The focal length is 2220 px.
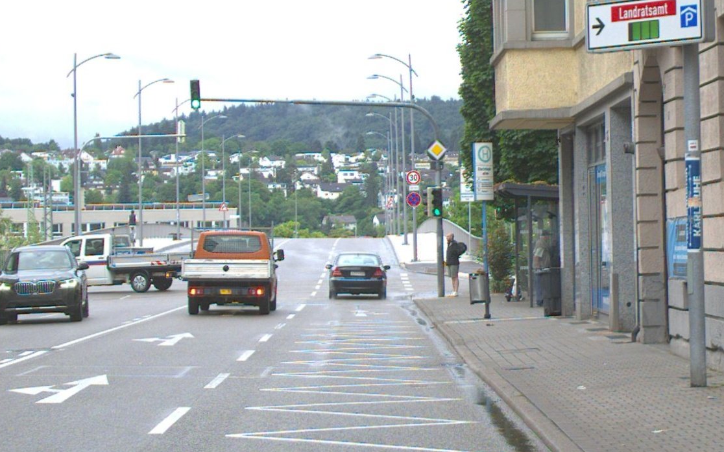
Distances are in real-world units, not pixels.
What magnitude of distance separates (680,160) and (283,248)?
899 inches

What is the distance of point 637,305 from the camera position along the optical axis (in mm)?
33691

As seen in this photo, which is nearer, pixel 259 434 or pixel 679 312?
pixel 259 434

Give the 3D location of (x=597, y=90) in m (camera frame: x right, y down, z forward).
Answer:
(4.13, -2.36, 38.96)

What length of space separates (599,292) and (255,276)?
1479 cm

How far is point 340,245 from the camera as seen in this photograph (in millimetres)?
64605

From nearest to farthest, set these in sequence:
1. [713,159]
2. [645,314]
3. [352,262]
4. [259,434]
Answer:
[259,434], [713,159], [645,314], [352,262]

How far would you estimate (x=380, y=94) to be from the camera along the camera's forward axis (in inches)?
2513

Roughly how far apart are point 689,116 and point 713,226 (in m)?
2.47

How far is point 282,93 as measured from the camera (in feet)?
210

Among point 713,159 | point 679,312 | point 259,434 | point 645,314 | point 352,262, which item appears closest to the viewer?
point 259,434

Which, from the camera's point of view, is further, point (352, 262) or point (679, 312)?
point (352, 262)

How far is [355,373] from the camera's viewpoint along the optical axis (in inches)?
1075

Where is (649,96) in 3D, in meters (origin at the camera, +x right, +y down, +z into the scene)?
(4.08, -1.82, 31.60)

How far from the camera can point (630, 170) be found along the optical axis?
33.7 metres

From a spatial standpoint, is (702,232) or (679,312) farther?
(679,312)

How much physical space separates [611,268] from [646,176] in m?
4.81

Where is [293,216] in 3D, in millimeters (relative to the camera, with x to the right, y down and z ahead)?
(-1594, -213, 52034)

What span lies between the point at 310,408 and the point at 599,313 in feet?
59.2

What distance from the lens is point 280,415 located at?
2048 cm

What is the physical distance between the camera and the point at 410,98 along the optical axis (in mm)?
63807

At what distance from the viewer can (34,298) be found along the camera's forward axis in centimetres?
4788

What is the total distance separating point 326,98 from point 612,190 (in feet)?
86.5
